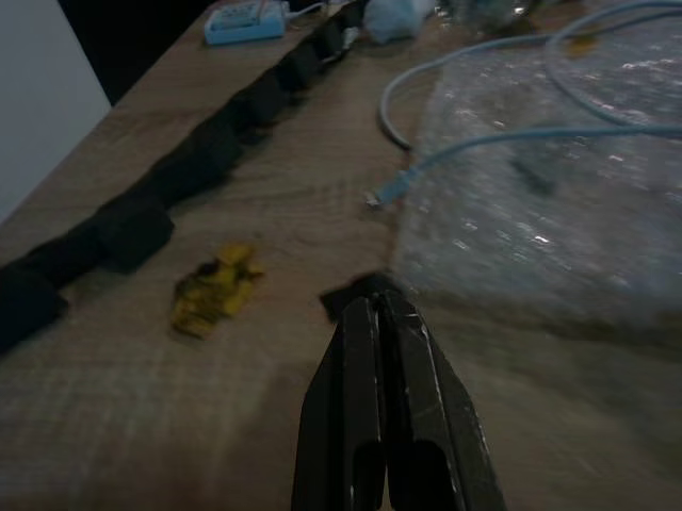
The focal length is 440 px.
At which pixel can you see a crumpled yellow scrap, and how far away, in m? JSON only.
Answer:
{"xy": [214, 292], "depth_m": 0.178}

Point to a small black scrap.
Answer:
(357, 292)

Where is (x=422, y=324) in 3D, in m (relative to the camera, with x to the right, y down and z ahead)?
(0.015, 0.014, 0.085)

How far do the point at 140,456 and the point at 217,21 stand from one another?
16.32 inches

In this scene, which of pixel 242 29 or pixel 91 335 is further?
pixel 242 29

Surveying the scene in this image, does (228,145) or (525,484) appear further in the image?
(228,145)

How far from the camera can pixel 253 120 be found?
0.846 ft

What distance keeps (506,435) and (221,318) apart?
10.9cm

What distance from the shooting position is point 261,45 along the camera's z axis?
16.32 inches

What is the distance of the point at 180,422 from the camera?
14.2 cm

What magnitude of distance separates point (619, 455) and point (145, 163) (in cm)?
28.2

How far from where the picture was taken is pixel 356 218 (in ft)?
0.677

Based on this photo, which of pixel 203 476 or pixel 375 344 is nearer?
pixel 375 344

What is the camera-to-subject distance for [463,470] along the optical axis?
0.200ft

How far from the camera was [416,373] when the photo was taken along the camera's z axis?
2.90 inches

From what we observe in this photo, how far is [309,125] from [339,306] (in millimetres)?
156

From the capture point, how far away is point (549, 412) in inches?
5.07

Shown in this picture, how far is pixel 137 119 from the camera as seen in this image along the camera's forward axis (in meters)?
0.327

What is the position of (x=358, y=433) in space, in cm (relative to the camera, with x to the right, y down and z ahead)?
(0.2, 2.7, 6.5)
